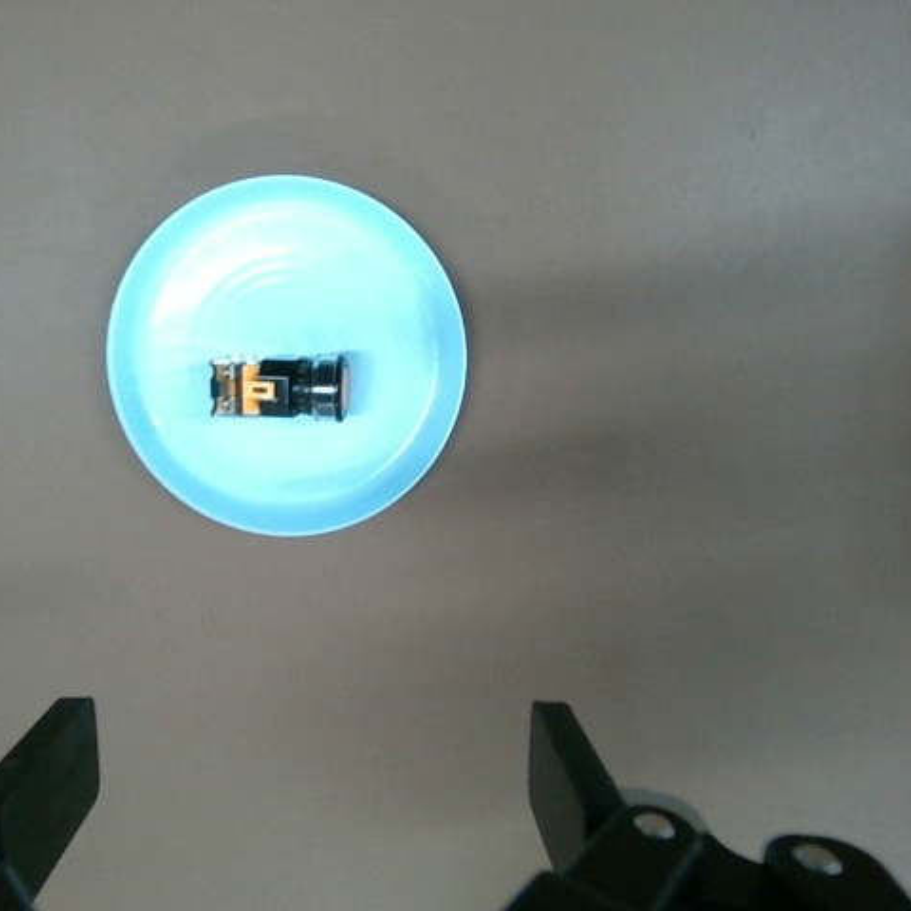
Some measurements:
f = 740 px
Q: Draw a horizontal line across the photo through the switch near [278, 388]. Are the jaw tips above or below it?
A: Below
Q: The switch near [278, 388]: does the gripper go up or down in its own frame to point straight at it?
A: Up
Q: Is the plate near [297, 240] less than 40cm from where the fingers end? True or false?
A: True
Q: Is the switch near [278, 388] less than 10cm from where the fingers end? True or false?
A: False
